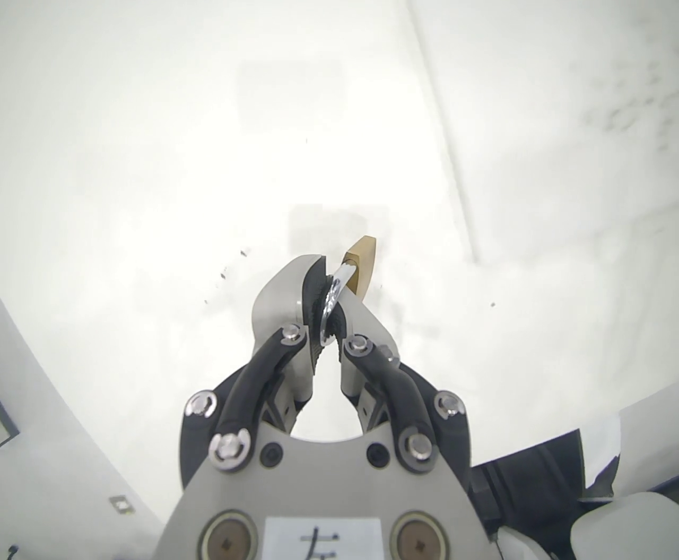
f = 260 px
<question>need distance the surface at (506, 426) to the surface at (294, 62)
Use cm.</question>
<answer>32.9 cm</answer>
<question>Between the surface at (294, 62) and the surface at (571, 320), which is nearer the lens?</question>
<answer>the surface at (294, 62)</answer>
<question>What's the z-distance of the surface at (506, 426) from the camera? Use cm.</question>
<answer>21.9 cm</answer>
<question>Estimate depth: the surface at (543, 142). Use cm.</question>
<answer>15.6 cm</answer>
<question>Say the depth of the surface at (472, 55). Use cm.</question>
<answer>14.6 cm</answer>
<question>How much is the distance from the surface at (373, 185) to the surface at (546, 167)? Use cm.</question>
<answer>11.6 cm</answer>
